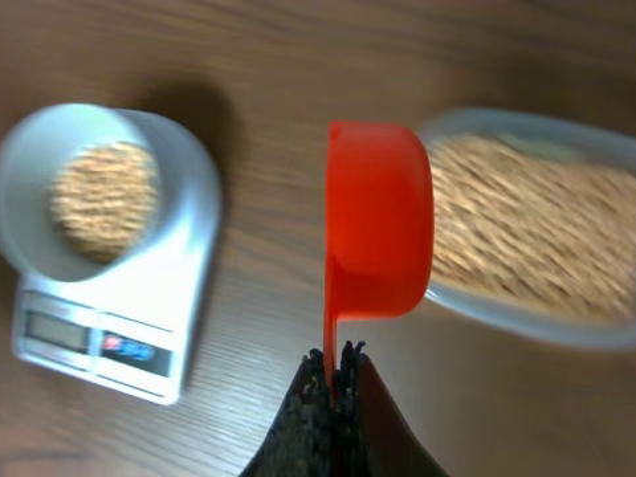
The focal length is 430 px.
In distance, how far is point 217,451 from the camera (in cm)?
34.6

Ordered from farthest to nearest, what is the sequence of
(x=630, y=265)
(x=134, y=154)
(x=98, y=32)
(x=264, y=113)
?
1. (x=98, y=32)
2. (x=264, y=113)
3. (x=134, y=154)
4. (x=630, y=265)

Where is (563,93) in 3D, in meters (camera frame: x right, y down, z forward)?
(0.179, -0.106, 0.308)

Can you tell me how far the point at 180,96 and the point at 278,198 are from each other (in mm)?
123

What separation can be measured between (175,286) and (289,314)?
3.55 inches

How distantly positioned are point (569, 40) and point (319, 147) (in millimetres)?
198

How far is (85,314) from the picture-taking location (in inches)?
13.70

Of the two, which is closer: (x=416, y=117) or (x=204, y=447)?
(x=416, y=117)

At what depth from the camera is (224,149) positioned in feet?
1.156

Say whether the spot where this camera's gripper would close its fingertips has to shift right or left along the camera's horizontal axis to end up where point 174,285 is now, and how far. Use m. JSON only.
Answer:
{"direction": "left", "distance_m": 0.111}

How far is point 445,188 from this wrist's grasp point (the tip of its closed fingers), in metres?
0.200

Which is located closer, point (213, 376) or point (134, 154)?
point (134, 154)

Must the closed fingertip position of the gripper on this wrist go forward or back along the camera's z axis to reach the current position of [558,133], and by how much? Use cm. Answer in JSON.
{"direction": "forward", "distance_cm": 14.8}

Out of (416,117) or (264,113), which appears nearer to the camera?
(416,117)

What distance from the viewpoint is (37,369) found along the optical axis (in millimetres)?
378

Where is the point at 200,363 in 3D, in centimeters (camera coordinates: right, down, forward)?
(-9.5, 10.2, 35.1)

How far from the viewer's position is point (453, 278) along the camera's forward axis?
26.1cm

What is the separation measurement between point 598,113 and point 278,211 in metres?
0.245

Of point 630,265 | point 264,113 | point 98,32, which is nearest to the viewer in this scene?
point 630,265

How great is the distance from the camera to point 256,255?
1.131 feet

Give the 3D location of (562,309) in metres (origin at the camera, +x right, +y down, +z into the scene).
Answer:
(0.148, 0.043, 0.256)

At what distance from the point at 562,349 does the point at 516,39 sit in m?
0.229

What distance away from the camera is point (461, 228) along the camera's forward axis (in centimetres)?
26.5

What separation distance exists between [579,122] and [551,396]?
0.650 ft

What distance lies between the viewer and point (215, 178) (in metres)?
0.337

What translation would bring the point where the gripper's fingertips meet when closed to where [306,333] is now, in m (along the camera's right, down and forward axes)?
(-0.010, 0.039, 0.241)

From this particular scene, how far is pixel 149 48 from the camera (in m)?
0.368
